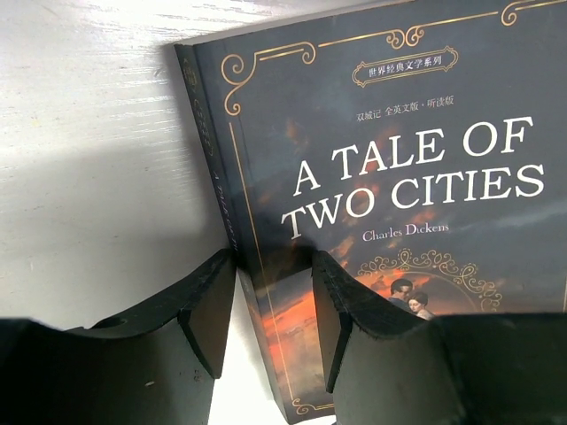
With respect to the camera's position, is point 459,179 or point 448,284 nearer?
point 459,179

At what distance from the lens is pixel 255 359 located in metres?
0.195

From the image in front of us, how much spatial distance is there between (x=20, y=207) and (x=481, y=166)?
15.6cm

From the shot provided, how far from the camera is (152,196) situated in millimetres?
122

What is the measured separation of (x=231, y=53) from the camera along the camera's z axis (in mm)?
102

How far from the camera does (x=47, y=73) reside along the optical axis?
9.2cm

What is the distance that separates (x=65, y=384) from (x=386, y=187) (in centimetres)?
11.5

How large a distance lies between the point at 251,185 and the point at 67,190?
0.058 meters

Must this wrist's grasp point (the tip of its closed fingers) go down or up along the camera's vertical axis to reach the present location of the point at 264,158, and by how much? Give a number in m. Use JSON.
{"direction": "up", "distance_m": 0.036}

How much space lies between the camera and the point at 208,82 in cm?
10.4

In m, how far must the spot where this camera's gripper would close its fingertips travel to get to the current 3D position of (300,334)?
0.044

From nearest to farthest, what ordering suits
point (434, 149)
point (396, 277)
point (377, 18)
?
point (377, 18)
point (434, 149)
point (396, 277)

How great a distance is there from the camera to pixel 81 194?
0.109 metres

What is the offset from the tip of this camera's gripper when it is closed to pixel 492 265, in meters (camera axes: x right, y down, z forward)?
(0.097, 0.005, 0.003)

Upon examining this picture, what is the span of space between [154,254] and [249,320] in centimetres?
6.8

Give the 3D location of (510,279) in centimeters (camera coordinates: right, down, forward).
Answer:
(10.3, 2.8, 15.8)

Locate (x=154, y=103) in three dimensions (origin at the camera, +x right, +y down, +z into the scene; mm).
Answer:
(-42, -36, 110)

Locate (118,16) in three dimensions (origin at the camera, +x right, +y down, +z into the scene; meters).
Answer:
(-0.047, -0.056, 0.095)

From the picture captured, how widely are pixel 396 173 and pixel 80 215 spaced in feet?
0.363

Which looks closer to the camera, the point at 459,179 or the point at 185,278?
the point at 185,278

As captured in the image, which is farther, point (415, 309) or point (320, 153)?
point (415, 309)

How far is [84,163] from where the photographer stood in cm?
10.6

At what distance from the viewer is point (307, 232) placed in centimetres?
13.6

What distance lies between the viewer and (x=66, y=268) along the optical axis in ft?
0.381

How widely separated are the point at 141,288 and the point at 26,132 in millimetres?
67

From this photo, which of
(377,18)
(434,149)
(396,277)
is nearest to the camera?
(377,18)

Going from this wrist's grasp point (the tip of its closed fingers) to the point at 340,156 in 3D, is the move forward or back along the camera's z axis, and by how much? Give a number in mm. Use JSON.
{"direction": "back", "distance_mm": 27}
